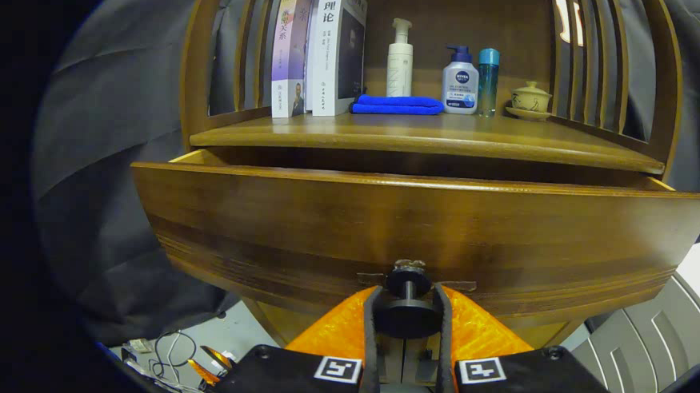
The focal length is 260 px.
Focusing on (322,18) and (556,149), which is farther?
(322,18)

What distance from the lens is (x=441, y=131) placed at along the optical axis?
0.734 ft

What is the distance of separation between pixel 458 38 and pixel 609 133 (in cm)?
36.1

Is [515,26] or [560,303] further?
[515,26]

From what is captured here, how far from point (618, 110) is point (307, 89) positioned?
452 mm

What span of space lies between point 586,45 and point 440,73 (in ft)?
0.980

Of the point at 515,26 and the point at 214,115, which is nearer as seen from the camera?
the point at 214,115

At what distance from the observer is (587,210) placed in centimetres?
10.4

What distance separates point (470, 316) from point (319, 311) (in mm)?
128

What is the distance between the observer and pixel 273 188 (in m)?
0.153

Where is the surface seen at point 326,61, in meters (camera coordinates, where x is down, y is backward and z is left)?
(-0.208, -0.315, 0.043)

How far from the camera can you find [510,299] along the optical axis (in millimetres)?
144

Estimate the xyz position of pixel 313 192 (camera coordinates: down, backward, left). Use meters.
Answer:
(-0.002, -0.147, 0.021)

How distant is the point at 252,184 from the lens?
157 mm

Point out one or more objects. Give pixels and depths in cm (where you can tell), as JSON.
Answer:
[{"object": "drawer", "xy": [418, 225], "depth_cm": 13.9}, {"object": "slim blue bottle", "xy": [487, 80], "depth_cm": 34.6}, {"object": "white pump bottle", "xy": [399, 58], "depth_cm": 36.7}, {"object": "saucer", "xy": [529, 115], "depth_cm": 34.9}, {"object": "dark round knob", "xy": [409, 297]}, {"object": "bench", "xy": [392, 134], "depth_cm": 21.3}]

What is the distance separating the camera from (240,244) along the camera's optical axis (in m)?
0.185

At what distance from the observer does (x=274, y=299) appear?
198 mm

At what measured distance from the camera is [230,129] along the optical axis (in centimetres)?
28.6
